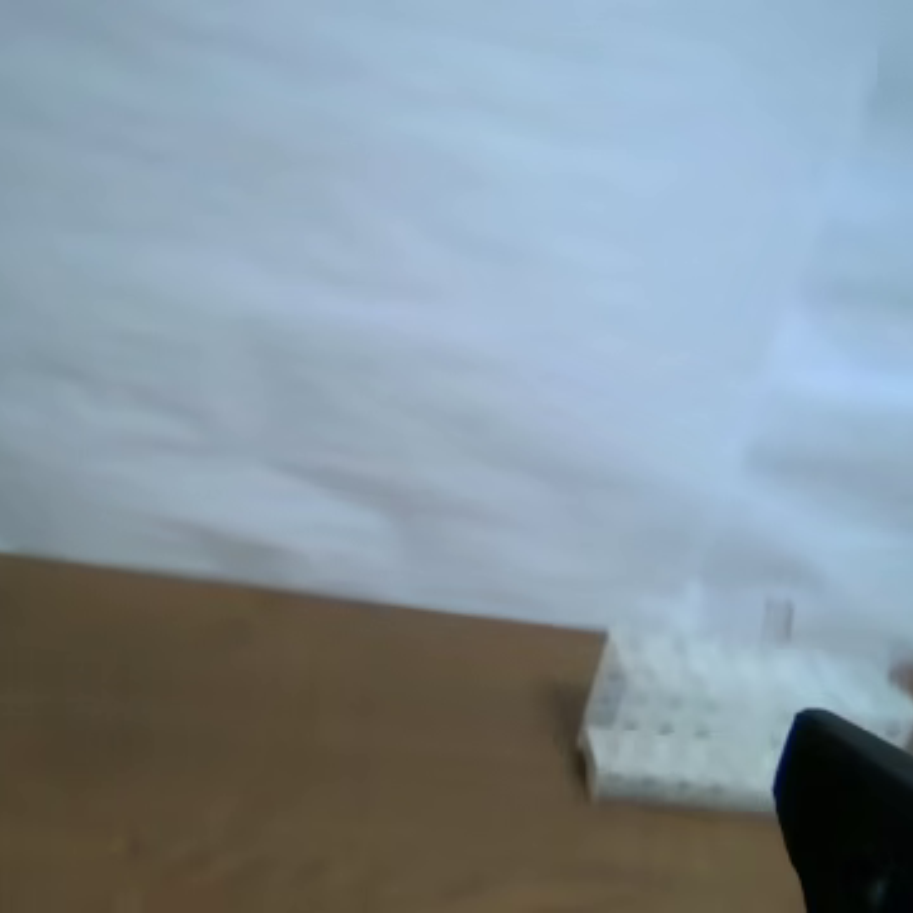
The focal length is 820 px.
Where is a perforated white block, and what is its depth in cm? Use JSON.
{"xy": [698, 698], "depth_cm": 48.2}
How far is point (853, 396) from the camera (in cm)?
60.0
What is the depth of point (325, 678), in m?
0.570
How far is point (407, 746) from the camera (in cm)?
52.0
